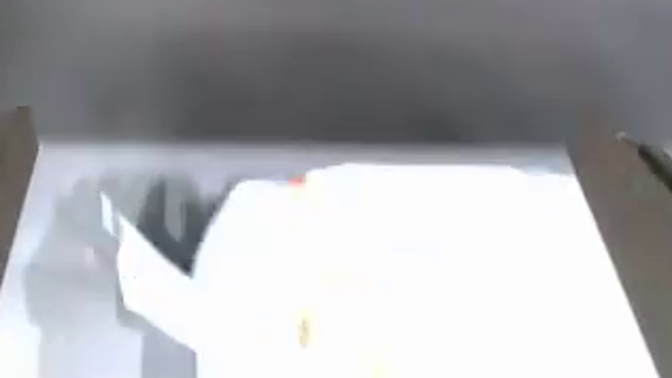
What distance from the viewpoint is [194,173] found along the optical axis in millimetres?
343

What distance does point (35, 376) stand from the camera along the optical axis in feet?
0.942

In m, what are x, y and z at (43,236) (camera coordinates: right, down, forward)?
(-0.136, 0.023, 0.313)

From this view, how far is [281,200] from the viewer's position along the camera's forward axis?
0.235 metres

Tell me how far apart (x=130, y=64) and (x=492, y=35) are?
0.695 ft

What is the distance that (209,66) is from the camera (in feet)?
1.219

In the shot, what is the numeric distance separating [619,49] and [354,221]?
0.275 m

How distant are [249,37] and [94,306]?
0.171 metres

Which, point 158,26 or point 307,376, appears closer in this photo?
point 307,376

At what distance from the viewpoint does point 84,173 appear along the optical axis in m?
0.330

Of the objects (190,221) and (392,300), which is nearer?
(392,300)

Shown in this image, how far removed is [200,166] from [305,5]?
0.123m

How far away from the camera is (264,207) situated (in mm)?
232

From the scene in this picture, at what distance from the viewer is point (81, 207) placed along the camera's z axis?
0.322m

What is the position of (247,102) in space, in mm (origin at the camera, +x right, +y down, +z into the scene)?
(-47, -46, 367)

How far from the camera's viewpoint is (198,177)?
1.125 ft

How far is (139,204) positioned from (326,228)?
0.435 feet

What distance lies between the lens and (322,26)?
0.399 metres

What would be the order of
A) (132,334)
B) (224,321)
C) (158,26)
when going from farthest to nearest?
1. (158,26)
2. (132,334)
3. (224,321)

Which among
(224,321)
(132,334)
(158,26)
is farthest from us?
(158,26)

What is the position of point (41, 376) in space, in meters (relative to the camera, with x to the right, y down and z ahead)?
(-0.125, 0.080, 0.288)

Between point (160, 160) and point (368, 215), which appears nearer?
point (368, 215)

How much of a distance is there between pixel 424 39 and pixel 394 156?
0.272 ft
